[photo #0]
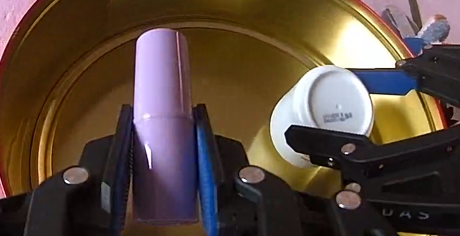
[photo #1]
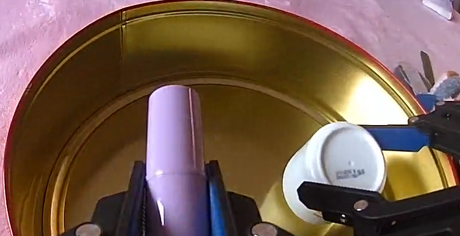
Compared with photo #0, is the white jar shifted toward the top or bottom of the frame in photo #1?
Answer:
bottom
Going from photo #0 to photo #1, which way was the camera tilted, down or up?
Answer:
up
